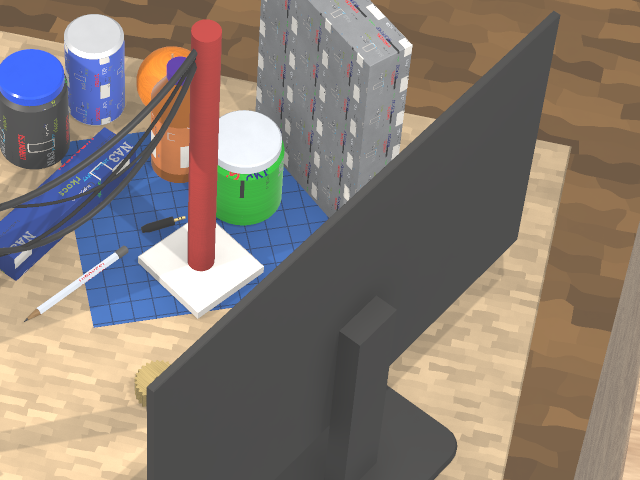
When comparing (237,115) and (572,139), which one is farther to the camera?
(572,139)

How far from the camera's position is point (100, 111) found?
9.146 ft

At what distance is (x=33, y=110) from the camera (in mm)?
2682

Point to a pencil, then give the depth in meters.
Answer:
[78, 282], 2.667 meters

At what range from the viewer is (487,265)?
2569 millimetres

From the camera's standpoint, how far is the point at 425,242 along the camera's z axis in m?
2.376

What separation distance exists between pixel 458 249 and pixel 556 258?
1318 millimetres

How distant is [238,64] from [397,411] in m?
1.467

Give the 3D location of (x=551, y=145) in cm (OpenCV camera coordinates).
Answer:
(26.3, -10.8, 282.9)

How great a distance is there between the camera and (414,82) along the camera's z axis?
3962 mm

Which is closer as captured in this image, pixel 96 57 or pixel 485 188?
pixel 485 188

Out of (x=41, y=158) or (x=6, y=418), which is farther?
(x=41, y=158)

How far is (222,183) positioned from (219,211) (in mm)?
51

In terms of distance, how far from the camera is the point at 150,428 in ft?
6.869

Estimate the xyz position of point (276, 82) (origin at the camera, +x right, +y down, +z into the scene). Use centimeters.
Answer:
(-4.7, -17.1, 270.2)

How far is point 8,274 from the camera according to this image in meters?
2.675

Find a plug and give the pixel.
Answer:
(160,224)

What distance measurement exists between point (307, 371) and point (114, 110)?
597 mm

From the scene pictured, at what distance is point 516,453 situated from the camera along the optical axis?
355.1 centimetres
